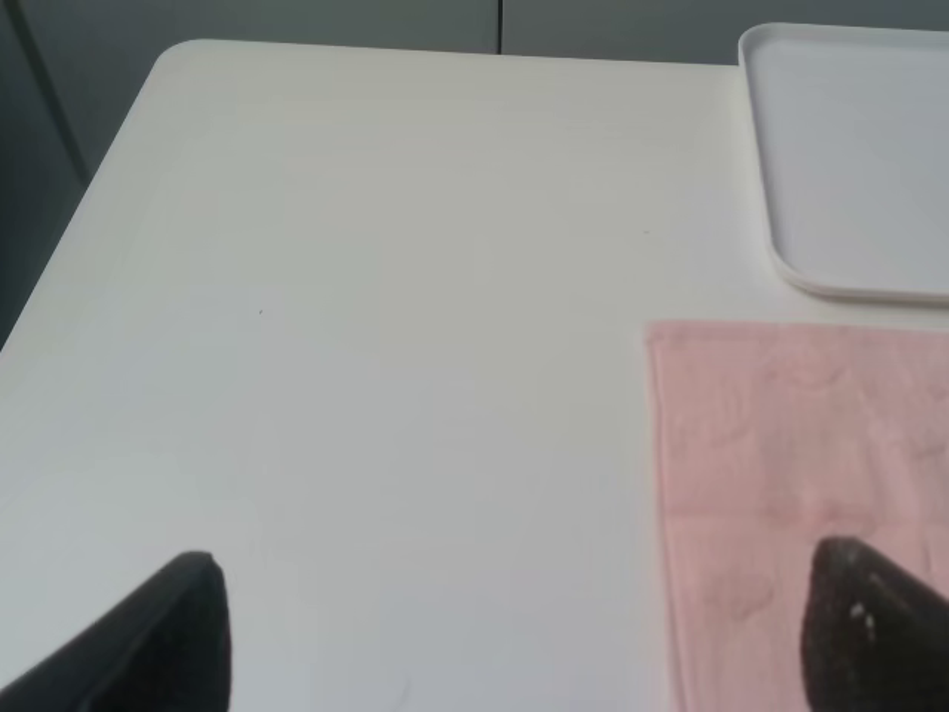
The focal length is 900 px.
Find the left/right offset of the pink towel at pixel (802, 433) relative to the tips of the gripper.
13.8 centimetres to the right

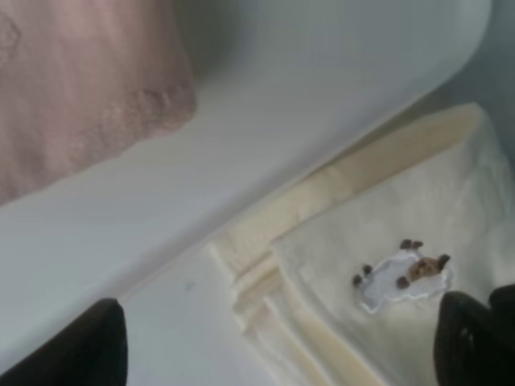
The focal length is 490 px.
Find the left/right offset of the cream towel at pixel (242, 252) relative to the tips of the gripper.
1.1 centimetres to the left

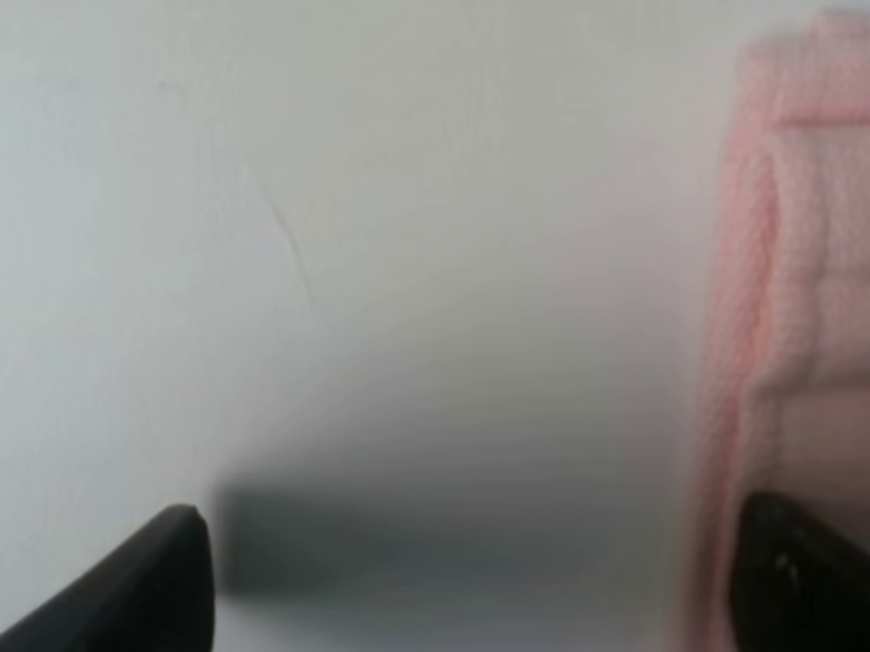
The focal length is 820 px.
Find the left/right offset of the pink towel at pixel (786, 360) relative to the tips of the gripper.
4.4 centimetres to the right

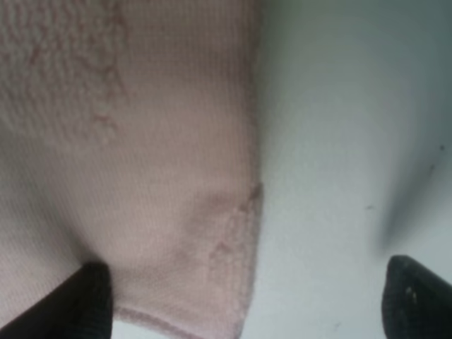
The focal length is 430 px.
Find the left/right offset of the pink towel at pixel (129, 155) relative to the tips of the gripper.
2.7 centimetres to the left

